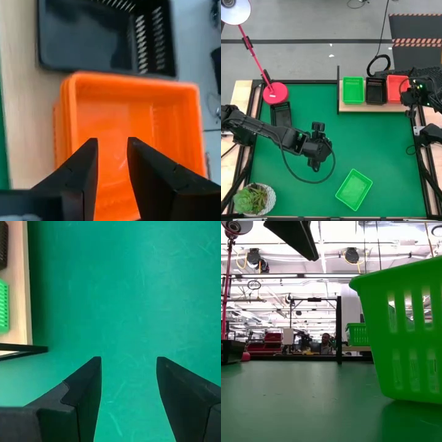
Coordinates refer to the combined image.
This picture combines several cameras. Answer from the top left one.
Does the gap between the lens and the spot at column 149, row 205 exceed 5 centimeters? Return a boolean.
true

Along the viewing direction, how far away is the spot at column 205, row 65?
Around 215.0 centimeters.

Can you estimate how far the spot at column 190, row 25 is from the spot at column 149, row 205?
Somewhere around 231.0 centimeters.

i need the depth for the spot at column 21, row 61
It's roughly 18.9 centimeters from the lens.

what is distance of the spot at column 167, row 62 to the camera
22.9 centimeters.

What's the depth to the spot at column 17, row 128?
Estimated at 18.0 centimeters.

